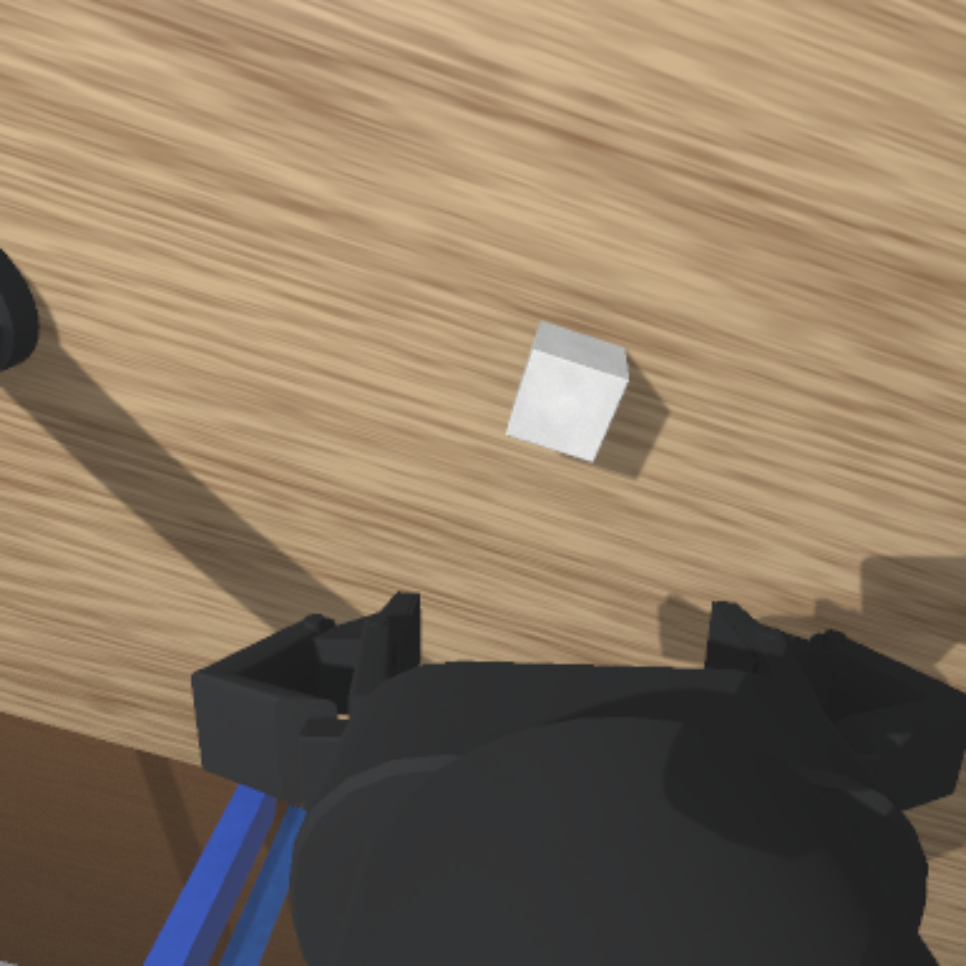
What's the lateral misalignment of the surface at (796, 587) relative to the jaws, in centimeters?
right: 15.9 centimeters
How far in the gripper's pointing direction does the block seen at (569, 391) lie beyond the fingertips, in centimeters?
11.7 centimeters
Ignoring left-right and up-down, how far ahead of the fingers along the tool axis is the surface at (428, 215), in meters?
0.146 meters
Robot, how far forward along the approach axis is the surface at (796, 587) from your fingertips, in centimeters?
18.9 centimeters
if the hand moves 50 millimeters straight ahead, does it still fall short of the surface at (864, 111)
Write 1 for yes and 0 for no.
1
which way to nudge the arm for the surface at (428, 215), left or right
left
